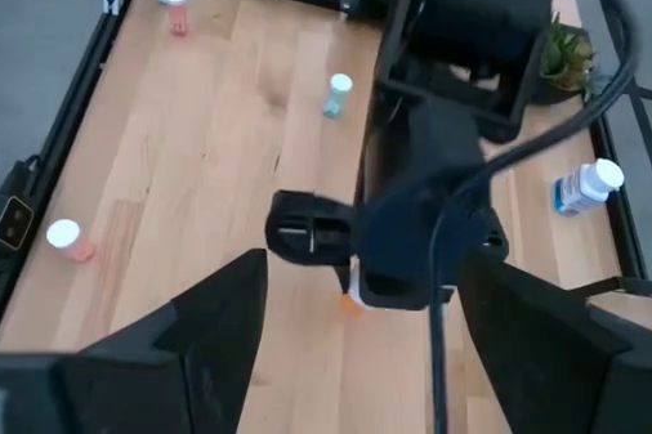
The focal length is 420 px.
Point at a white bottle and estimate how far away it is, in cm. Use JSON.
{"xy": [583, 189], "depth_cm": 53.5}
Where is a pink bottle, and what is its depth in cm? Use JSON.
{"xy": [67, 238], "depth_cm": 37.4}
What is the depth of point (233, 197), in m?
0.490
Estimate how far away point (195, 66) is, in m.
0.556
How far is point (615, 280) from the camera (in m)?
0.341
